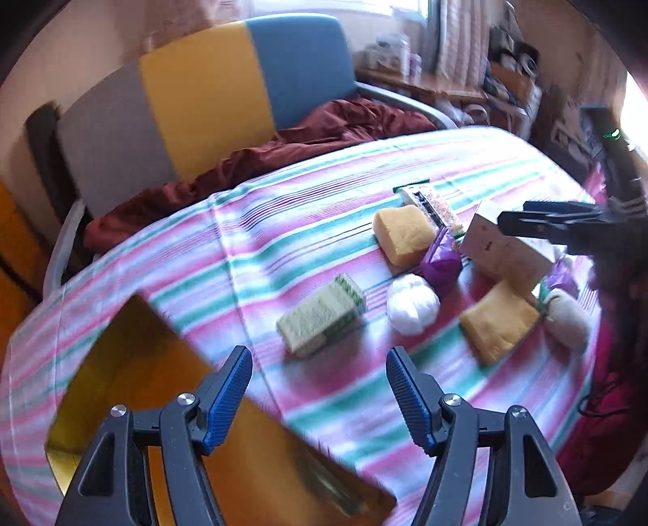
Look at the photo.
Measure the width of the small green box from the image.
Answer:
Approx. 1.6 inches
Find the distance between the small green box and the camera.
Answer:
Approx. 7.4 inches
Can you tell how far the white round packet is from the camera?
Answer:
Approx. 7.1 inches
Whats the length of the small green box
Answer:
Approx. 2.9 inches
